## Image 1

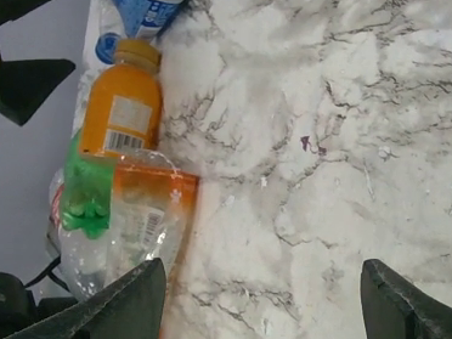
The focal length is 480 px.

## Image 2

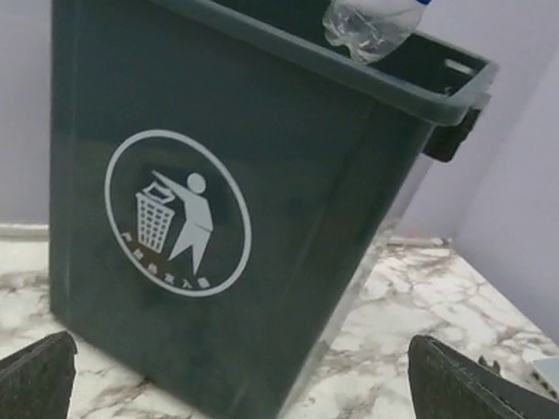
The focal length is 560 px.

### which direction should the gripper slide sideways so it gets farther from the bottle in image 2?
Left

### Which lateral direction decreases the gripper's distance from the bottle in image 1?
Left

